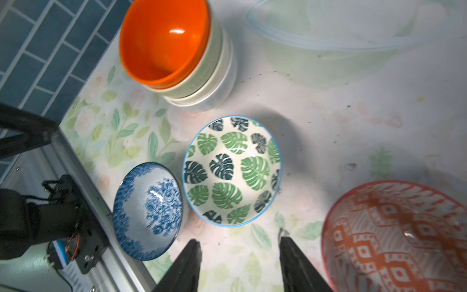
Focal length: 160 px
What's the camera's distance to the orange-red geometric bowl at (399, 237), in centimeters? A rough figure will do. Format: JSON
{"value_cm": 17}

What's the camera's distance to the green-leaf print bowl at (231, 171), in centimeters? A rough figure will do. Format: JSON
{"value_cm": 24}

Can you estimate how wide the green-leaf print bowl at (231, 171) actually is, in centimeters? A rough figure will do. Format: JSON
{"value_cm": 12}

